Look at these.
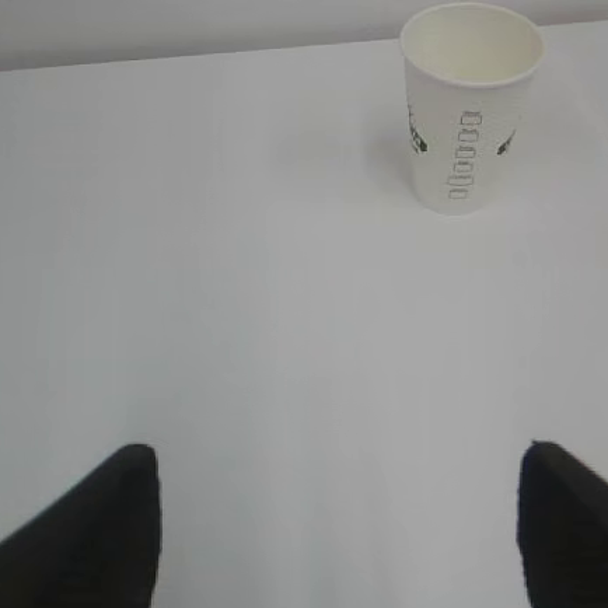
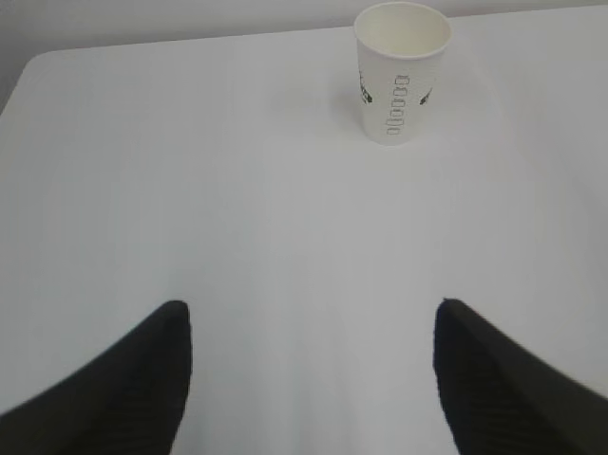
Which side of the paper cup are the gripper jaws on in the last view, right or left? left
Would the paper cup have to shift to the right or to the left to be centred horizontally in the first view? left
